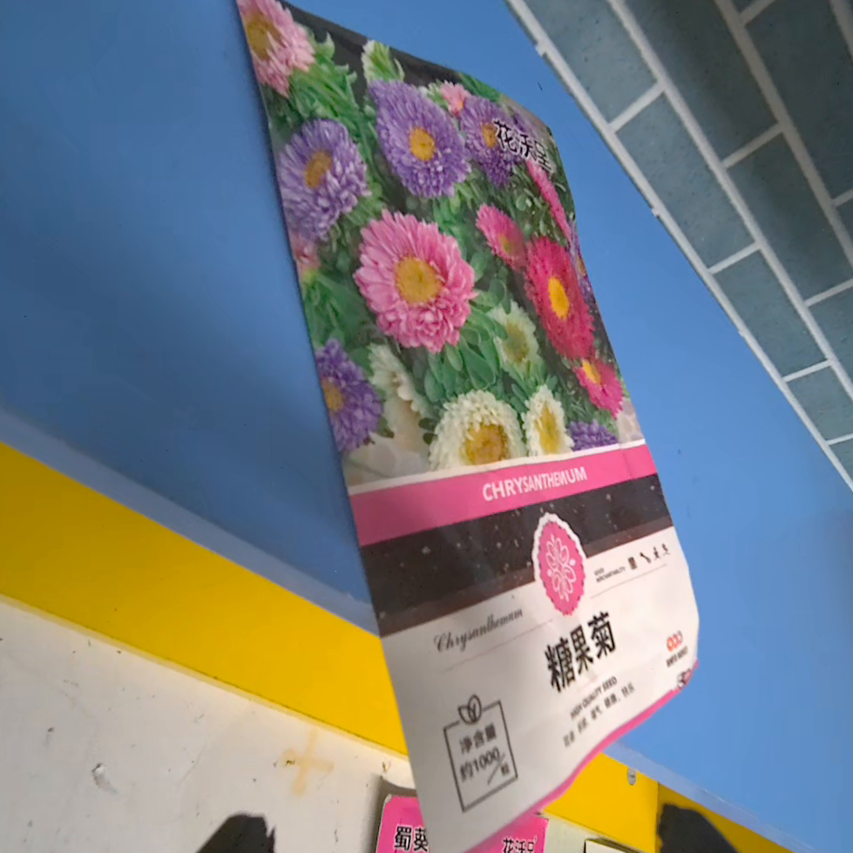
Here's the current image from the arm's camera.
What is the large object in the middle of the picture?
A chrysanthemum seed packet
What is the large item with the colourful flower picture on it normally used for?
It is used to package and sell seeds for growing flowers.
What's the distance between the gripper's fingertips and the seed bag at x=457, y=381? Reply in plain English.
Looks like 85 millimetres.
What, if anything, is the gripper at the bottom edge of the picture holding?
It does not appear to be holding anything, as its dark fingertips are spread apart.
